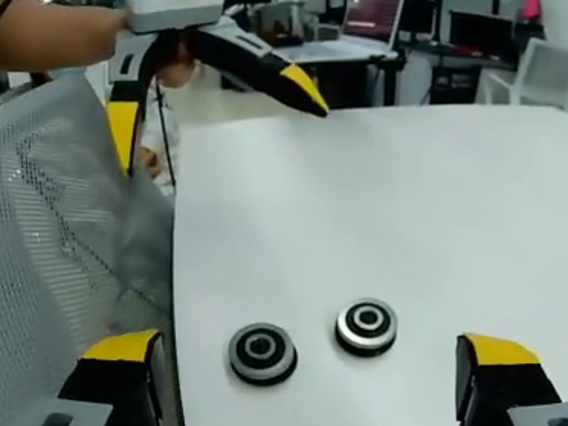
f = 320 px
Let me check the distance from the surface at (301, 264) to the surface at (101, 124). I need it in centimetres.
24.3
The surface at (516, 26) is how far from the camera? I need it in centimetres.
159.1
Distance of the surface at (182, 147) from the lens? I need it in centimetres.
49.7
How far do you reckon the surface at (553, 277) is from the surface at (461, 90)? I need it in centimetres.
200.4
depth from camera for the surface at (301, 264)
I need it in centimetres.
28.0
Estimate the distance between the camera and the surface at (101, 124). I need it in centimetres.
28.6
